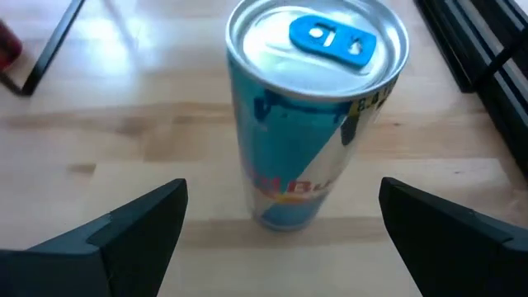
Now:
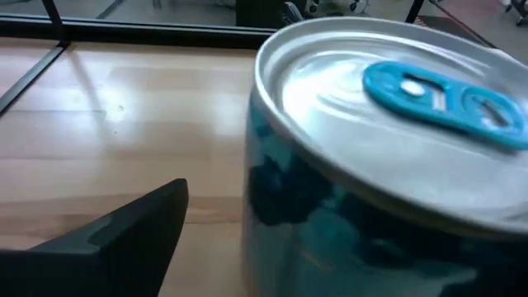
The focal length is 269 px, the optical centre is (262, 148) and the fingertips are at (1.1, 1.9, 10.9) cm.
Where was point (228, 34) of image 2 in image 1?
out of view
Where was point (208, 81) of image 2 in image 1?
[216, 7]
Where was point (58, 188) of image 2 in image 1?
[114, 99]
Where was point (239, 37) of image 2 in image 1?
out of view
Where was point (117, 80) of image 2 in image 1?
[142, 10]
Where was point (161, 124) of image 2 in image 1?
[181, 49]
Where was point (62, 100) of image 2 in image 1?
[101, 30]
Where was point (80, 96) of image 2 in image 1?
[115, 26]
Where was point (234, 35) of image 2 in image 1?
out of view
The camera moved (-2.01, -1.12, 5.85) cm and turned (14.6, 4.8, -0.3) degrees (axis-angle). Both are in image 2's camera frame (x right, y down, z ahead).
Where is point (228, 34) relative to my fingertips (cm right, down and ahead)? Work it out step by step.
Same point in image 1: out of view, so can't triangulate
Depth ≈ 32.0 cm
Right of the camera = (x - centre x) · depth / focal length = (228 - 262) · 32.0 / 269 = -4.0 cm
Down from the camera = (y - centre y) · depth / focal length = (34 - 148) · 32.0 / 269 = -13.6 cm
From the fingertips = (right, down, depth) - fingertips = (-4.0, -13.6, 32.0) - (1.1, 1.9, 10.9) = (-5.1, -15.5, 21.1) cm
Is that point where the fingertips would close? no
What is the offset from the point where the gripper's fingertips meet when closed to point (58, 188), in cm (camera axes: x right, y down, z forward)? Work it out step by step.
Same point in image 1: (114, 99)
Lens distortion: small
With the camera's turn undone = (114, 99) rotated by (-14.6, -4.8, 0.3) degrees = (86, 167)
Shift in x = 86 - 58 = 28 px
Pixels from centre = 86 - 262 = -176 px
Depth = (focal length · move right - pixels from centre · move ahead) / shift = (269 · (-2.01) - (-176) · 5.85) / 28 = (-540.69 - (-1029.6)) / 28 = 488.91 / 28 = 17.5 cm
Right of the camera ≈ -13.5 cm
Down from the camera ≈ 2.7 cm
From the fingertips = (right, down, depth) - fingertips = (-13.5, 2.7, 17.5) - (1.1, 1.9, 10.9) = (-14.6, 0.8, 6.6) cm
Is that point where the fingertips would close? no
